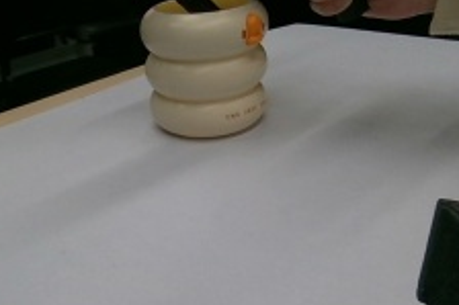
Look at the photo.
the cream ribbed cup at (205, 58), width
(Unit: centimetres) Answer in JSON.
=> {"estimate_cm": 9.6}
Could you estimate how far the cream ribbed cup at (205, 58) is from the camera (centimetres)? Answer in JSON.
=> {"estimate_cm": 33.7}
